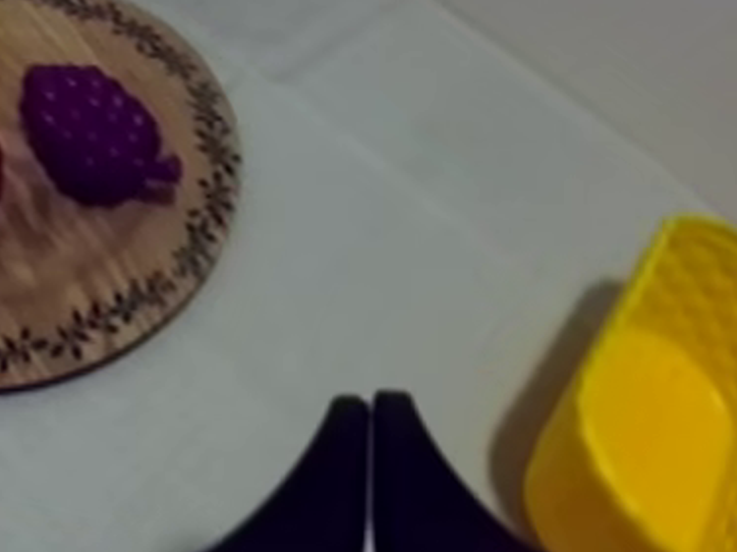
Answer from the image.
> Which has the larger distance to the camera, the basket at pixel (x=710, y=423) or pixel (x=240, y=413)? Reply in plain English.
When the basket at pixel (x=710, y=423) and pixel (x=240, y=413) are compared by camera distance, the farther is the basket at pixel (x=710, y=423).
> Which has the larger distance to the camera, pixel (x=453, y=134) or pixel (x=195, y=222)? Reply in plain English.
When pixel (x=453, y=134) and pixel (x=195, y=222) are compared by camera distance, the farther is pixel (x=453, y=134).
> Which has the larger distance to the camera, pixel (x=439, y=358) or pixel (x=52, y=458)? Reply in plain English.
When pixel (x=439, y=358) and pixel (x=52, y=458) are compared by camera distance, the farther is pixel (x=439, y=358).
